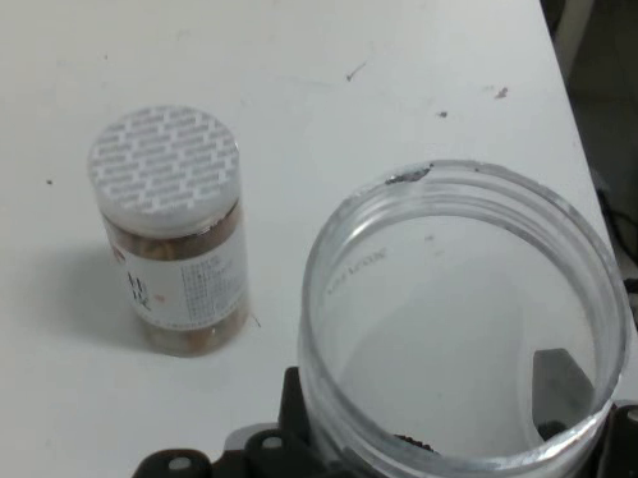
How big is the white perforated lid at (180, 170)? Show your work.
Real size ~ 6.1 cm
Opposite edges: (90, 175), (238, 168)
Size in pixels = sqrt((238 - 90)**2 + (175 - 168)**2) = 148 px
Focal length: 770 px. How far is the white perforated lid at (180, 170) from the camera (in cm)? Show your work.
Distance = focal length * real size / size in pixels = 770 * 6.1 / 148 = 31.7 cm
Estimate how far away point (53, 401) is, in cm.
39.3
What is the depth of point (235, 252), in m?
0.359
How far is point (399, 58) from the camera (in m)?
0.546
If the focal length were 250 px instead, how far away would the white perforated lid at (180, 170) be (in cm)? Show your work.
Distance = focal length * real size / size in pixels = 250 * 6.1 / 148 = 10.3 cm
